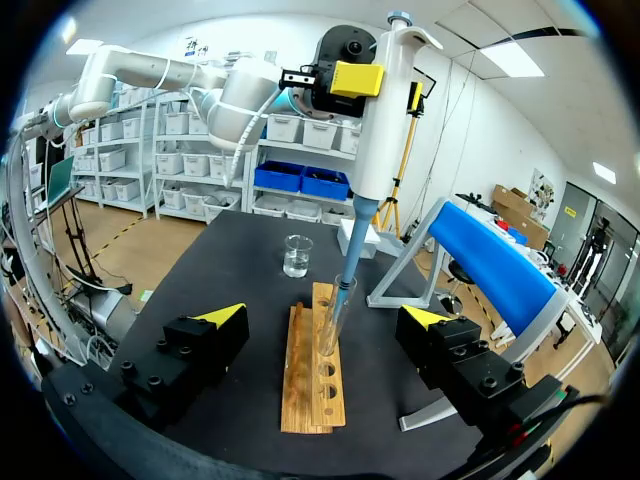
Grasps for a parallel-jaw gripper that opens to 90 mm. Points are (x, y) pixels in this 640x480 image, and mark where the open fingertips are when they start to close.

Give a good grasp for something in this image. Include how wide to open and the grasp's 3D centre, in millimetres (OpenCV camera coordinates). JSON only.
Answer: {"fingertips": [[280, 250], [314, 255]], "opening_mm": 83, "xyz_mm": [-63, 45, 490]}

